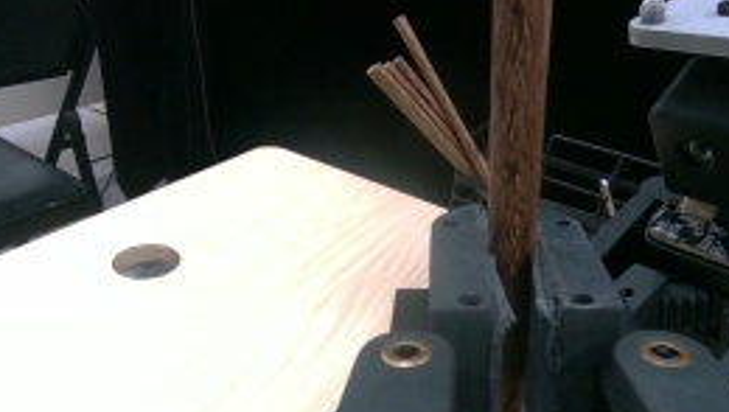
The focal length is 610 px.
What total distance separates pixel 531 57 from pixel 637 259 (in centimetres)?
9.8

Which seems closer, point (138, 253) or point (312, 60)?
point (138, 253)

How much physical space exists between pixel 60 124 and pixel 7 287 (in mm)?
722

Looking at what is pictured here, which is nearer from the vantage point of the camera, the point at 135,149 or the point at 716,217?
the point at 716,217

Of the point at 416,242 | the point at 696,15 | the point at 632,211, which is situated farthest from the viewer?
the point at 416,242

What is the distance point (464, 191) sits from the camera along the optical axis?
0.430 meters

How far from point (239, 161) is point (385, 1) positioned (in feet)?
2.272

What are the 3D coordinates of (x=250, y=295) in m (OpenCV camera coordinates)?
(-0.085, 0.069, 0.483)

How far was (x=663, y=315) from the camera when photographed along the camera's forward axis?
0.144 metres

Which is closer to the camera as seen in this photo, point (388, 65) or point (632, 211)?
point (632, 211)

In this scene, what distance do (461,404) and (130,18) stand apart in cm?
152.3

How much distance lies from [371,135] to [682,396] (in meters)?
1.356

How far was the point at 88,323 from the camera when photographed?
441 millimetres

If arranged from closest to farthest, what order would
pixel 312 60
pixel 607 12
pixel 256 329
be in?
pixel 256 329 < pixel 607 12 < pixel 312 60

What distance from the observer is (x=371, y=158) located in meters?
1.427

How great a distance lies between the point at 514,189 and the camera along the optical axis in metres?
0.086

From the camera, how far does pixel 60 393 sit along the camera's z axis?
386 mm

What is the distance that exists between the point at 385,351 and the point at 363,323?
1.314 feet

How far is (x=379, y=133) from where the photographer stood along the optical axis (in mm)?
1383

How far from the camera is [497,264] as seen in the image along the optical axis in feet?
0.292

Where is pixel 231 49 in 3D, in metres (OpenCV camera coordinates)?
(-0.320, -0.386, 1.556)

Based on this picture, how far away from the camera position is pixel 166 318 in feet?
1.488

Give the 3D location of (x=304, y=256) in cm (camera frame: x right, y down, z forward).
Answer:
(-5.0, 4.4, 53.8)
